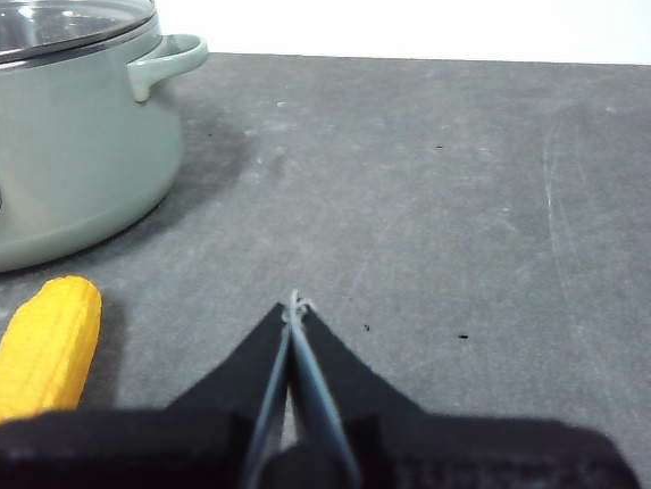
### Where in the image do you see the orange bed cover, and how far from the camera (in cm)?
Not in the image.

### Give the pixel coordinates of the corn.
27,371

